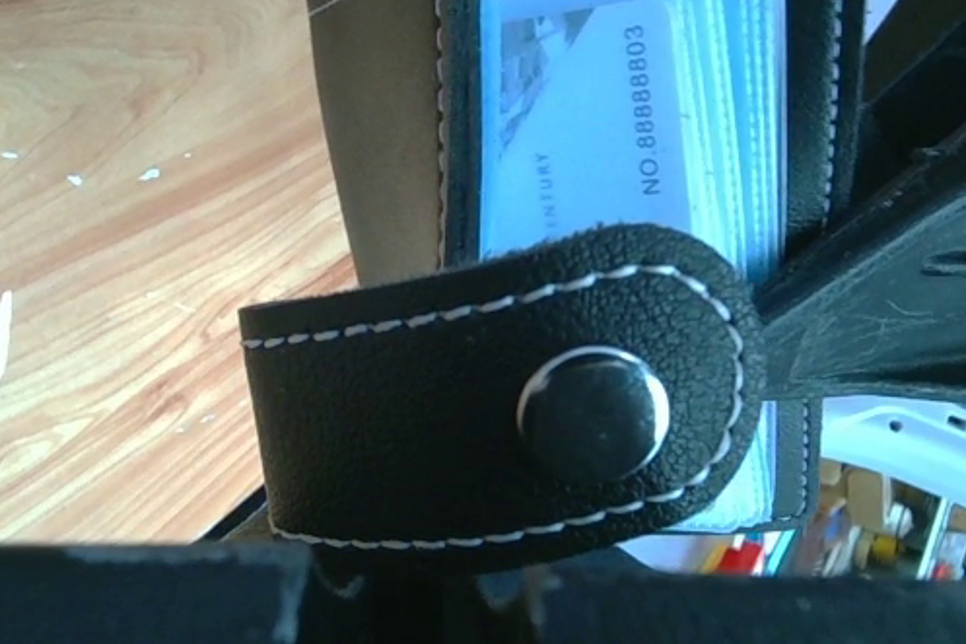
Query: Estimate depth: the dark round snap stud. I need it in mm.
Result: 74 mm.
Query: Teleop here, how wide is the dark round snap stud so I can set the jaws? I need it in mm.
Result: That'd be about 13 mm.
